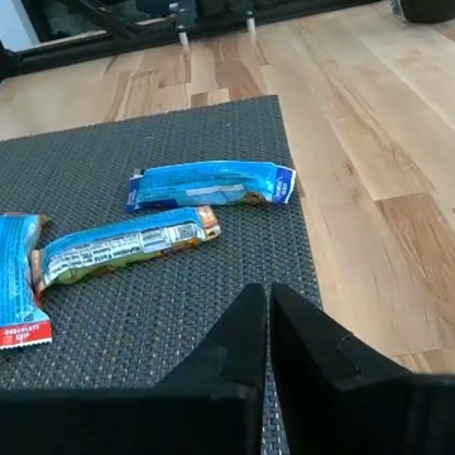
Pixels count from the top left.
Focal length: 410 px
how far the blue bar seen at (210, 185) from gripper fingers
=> 7.8 in.
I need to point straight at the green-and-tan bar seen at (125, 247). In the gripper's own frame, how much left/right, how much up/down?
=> Left: 3.0 in; down: 1.9 in.
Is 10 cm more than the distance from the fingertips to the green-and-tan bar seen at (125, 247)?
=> No.
